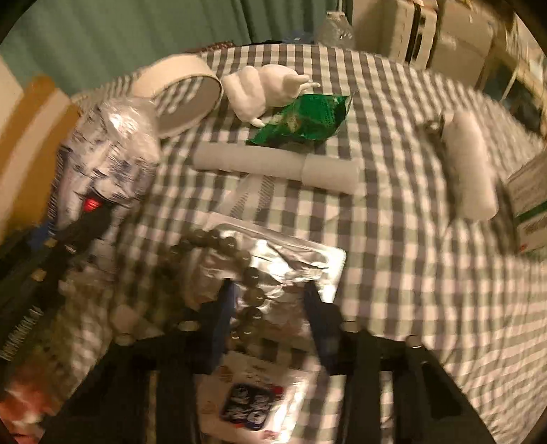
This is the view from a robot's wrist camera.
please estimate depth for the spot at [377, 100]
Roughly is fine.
6 inches
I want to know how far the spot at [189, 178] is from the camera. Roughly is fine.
6 inches
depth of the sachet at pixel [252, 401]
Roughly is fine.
4 inches
